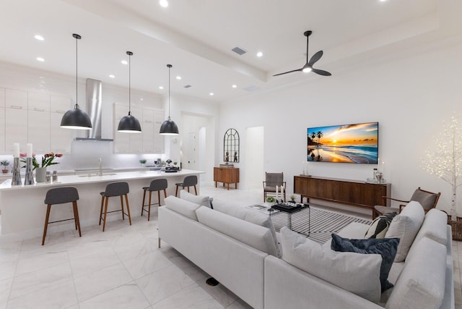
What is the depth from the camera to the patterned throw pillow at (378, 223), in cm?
204.3
